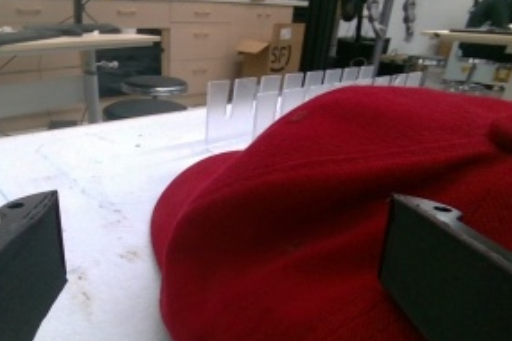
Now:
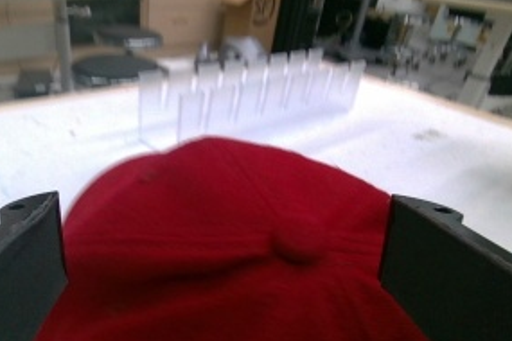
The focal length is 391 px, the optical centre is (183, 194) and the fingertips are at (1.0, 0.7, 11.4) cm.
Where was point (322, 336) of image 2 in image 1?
out of view
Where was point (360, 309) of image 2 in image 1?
out of view
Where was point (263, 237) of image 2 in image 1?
[478, 139]
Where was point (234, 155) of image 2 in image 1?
[393, 90]
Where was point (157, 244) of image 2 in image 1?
[344, 162]
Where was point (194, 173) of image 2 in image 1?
[361, 102]
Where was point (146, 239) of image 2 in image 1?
[329, 160]
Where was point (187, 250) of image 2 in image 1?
[386, 162]
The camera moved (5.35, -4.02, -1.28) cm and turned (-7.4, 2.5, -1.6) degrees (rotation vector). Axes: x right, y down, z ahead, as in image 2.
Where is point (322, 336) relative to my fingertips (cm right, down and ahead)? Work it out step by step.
Same point in image 1: out of view, so can't triangulate
Estimated depth ~ 10.7 cm
Right of the camera = (x - centre x) * depth / focal length = (322 - 183) * 10.7 / 391 = 3.8 cm
Down from the camera = (y - centre y) * depth / focal length = (336 - 194) * 10.7 / 391 = 3.9 cm
From the fingertips = (right, down, depth) - fingertips = (3.8, 3.9, 10.7) - (1.0, 0.7, 11.4) = (2.8, 3.2, -0.7) cm
Between the fingers? no
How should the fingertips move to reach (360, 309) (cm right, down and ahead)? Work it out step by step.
Same point in image 1: out of view, so can't triangulate
Estimated depth ~ 11.0 cm
Right of the camera = (x - centre x) * depth / focal length = (360 - 183) * 11.0 / 391 = 5.0 cm
Down from the camera = (y - centre y) * depth / focal length = (309 - 194) * 11.0 / 391 = 3.2 cm
From the fingertips = (right, down, depth) - fingertips = (5.0, 3.2, 11.0) - (1.0, 0.7, 11.4) = (4.0, 2.5, -0.4) cm
Between the fingers? no
